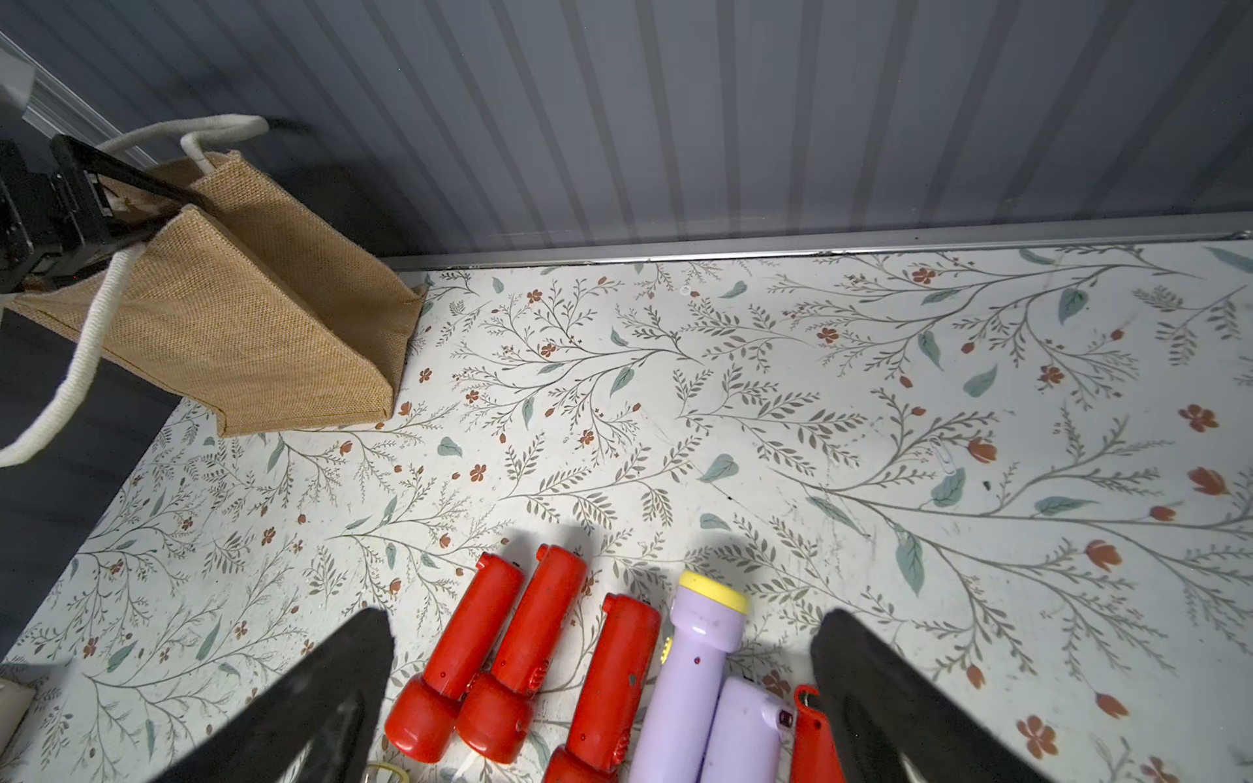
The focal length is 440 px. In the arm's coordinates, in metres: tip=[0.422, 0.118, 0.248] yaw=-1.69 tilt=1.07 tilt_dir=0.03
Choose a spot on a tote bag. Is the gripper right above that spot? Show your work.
Tote bag: at (271, 318)
Spot straight below the gripper: (704, 676)
Error right in the image ≈ -0.341 m
Error up in the image ≈ 0.250 m
Image right, in the arm's axes = (cos(yaw), sin(yaw)) = (cos(-1.69), sin(-1.69)) = (-0.119, -0.993)
Image up, in the arm's axes = (-sin(yaw), cos(yaw)) = (0.993, -0.119)
Move = error right × image right + error up × image up = -0.341 × (-0.119, -0.993) + 0.250 × (0.993, -0.119) = (0.289, 0.309) m
Goal = tip + move = (0.422, 0.118) + (0.289, 0.309) = (0.711, 0.427) m
Length of the move = √(0.289² + 0.309²) = 0.423 m
Lined up (within 0.02 m)? 0.423 ≥ 0.02, so no
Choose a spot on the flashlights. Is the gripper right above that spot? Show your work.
Flashlights: at (475, 644)
Spot straight below the gripper: (704, 676)
Error right in the image ≈ -0.157 m
Error up in the image ≈ 0.018 m
Image right, in the arm's axes = (cos(yaw), sin(yaw)) = (cos(-1.69), sin(-1.69)) = (-0.119, -0.993)
Image up, in the arm's axes = (-sin(yaw), cos(yaw)) = (0.993, -0.119)
Move = error right × image right + error up × image up = -0.157 × (-0.119, -0.993) + 0.018 × (0.993, -0.119) = (0.037, 0.154) m
Goal = tip + move = (0.422, 0.118) + (0.037, 0.154) = (0.459, 0.272) m
Length of the move = √(0.037² + 0.154²) = 0.158 m
Lined up (within 0.02 m)? 0.158 ≥ 0.02, so no
